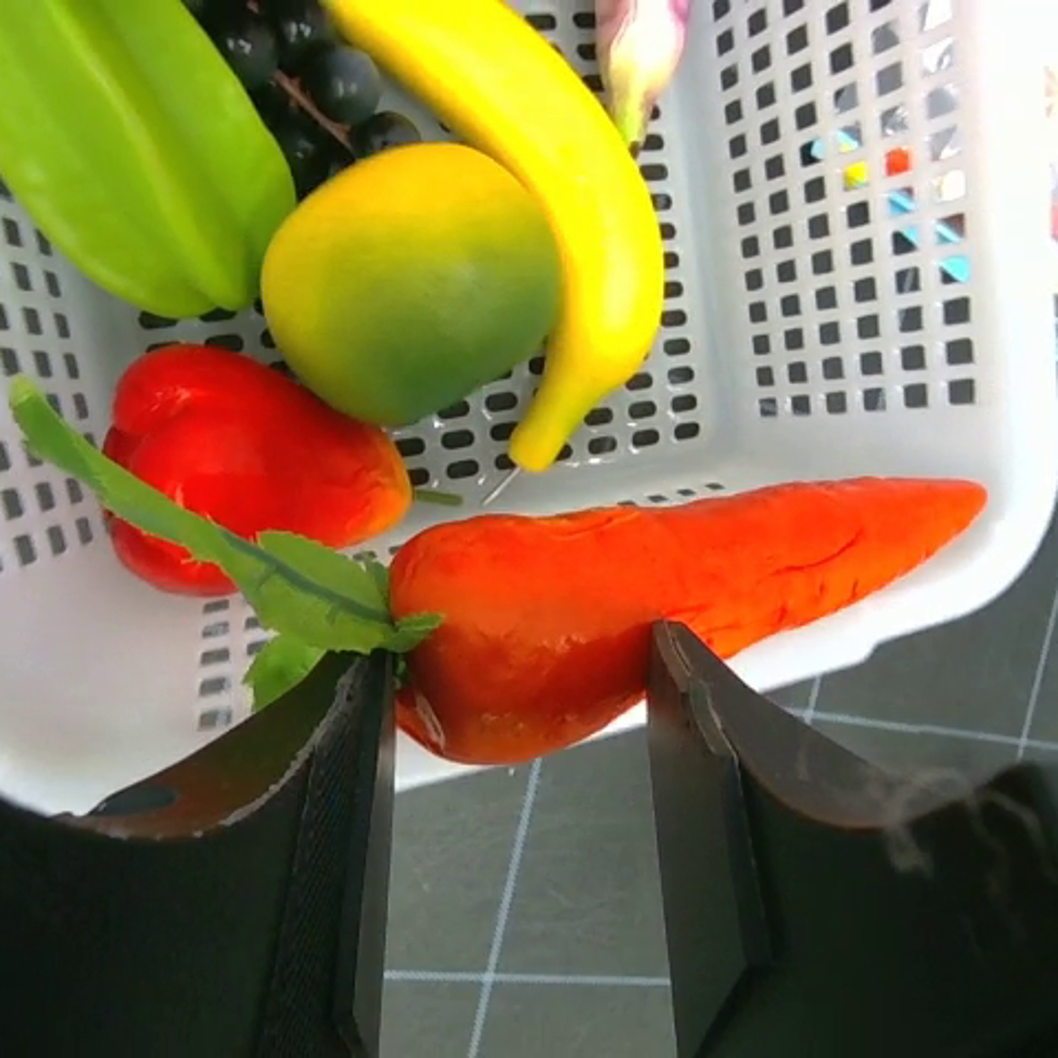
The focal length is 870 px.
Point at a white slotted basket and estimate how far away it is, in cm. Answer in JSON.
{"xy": [878, 265], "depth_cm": 21.7}
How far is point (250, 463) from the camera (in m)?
0.201
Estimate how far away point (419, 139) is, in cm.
22.7
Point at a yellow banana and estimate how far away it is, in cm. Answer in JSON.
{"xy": [547, 177], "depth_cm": 23.4}
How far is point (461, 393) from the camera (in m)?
0.214
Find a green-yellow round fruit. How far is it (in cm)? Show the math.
Location: (404, 276)
Opposite edges: (284, 353), (539, 205)
Size in pixels = √((539 - 284)² + (353 - 205)²) = 295 px
True size ≈ 7.1 cm
Distance from the camera = focal length · true size / size in pixels = 870 · 7.1 / 295 = 20.9 cm
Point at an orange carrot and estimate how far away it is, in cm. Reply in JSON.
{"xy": [721, 574], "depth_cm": 15.0}
